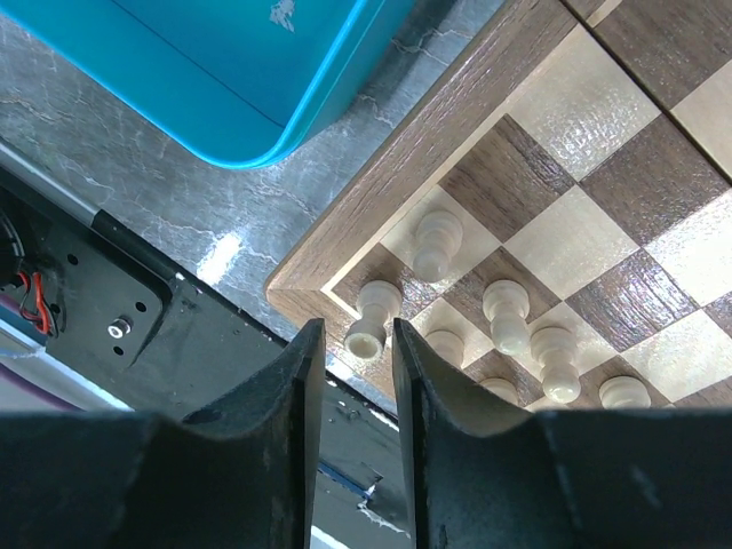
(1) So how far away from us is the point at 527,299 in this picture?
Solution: approx. 154 mm
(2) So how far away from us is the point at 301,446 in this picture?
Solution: approx. 86 mm
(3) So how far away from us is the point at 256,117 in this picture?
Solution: approx. 165 mm
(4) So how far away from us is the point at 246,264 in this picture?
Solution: approx. 210 mm
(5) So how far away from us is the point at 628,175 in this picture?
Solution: approx. 131 mm
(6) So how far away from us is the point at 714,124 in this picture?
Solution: approx. 120 mm
